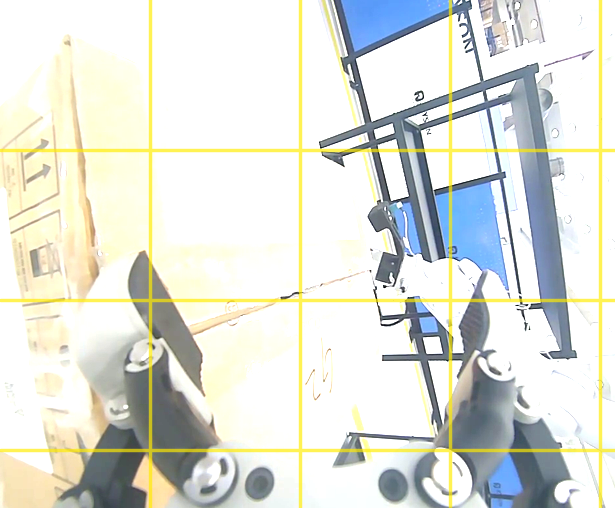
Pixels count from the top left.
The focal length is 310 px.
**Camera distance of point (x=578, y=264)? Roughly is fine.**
The estimated depth of point (x=578, y=264) from the camera is 4.6 meters.

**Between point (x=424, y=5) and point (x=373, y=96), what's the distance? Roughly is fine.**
The distance of point (x=424, y=5) from point (x=373, y=96) is about 0.8 meters.

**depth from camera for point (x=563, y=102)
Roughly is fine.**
From where the picture was taken, point (x=563, y=102) is about 4.7 meters away.

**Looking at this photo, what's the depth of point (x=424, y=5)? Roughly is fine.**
In camera coordinates, point (x=424, y=5) has a depth of 2.4 meters.

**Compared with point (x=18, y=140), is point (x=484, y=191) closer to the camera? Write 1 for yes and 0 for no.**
0

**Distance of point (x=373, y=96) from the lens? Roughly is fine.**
Point (x=373, y=96) is at a depth of 2.8 meters.

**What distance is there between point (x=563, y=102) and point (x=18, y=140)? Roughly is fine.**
From point (x=563, y=102) to point (x=18, y=140) it is 6.7 meters.

